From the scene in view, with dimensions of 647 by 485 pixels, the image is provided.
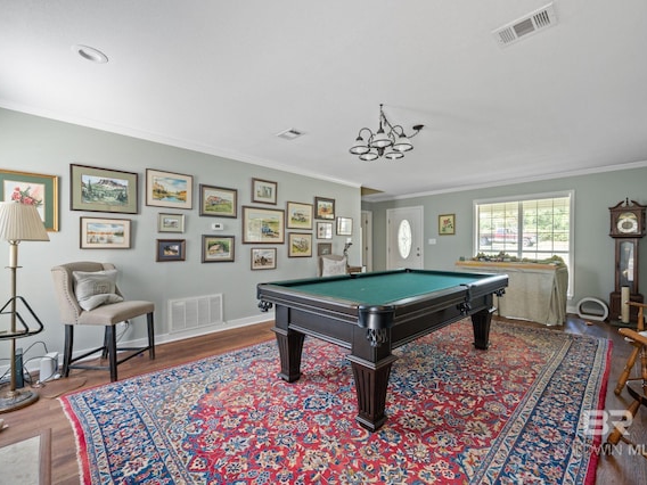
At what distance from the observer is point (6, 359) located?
279 centimetres

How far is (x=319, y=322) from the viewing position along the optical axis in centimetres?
218

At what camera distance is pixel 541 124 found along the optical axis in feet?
10.1

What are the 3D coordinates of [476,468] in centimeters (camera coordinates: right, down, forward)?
(78, 115, 151)

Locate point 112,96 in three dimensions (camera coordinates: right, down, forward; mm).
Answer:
(-1808, -1257, 2634)

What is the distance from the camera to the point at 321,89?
245 cm

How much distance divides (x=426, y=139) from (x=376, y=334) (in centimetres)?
276

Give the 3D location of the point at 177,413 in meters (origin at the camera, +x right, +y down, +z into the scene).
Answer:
(-0.99, 1.16, 2.06)

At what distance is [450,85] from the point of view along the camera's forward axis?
235 centimetres

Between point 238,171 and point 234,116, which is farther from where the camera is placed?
point 238,171

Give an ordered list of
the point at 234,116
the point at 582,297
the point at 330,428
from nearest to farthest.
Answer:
the point at 330,428 → the point at 234,116 → the point at 582,297

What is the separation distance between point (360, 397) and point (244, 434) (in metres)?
0.74

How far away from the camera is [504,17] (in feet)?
5.32

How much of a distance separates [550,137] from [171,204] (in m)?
4.58

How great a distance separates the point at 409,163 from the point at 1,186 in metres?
4.67

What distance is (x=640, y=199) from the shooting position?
4.40m

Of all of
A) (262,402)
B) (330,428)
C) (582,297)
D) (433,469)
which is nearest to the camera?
(433,469)

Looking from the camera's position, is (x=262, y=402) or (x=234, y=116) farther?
(x=234, y=116)

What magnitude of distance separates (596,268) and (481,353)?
132 inches

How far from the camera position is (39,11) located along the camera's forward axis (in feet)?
5.50

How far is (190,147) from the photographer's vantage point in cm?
385

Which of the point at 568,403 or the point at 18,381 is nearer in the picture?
the point at 568,403

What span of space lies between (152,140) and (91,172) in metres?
0.72
